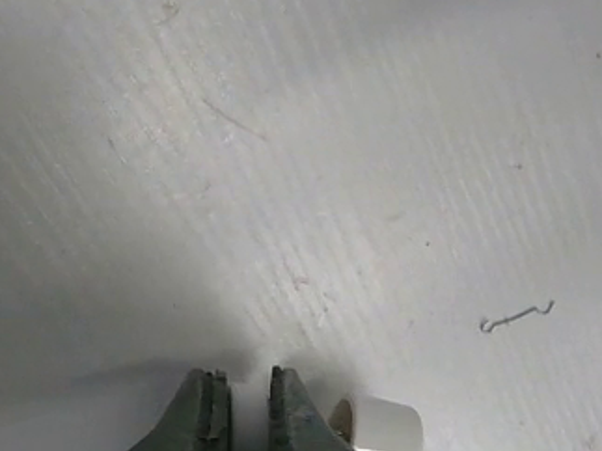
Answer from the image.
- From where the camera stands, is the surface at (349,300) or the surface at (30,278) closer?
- Of the surface at (30,278) and the surface at (349,300), the one nearer the lens is the surface at (30,278).
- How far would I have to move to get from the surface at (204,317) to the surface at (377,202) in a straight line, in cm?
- In the real scene, the surface at (204,317) and the surface at (377,202) are separated by 4.7 centimeters, point to point.
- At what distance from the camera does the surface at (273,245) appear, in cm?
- The range from the camera to the surface at (273,245) is 16.0 centimeters.
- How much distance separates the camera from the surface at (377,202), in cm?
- In this image, the depth of the surface at (377,202) is roughly 16.7 centimeters.
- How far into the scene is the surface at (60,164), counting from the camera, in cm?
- In this image, the depth of the surface at (60,164) is roughly 14.3 centimeters.
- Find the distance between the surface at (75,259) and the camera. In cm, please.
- The distance from the camera to the surface at (75,259) comes out to 14.6 centimeters.
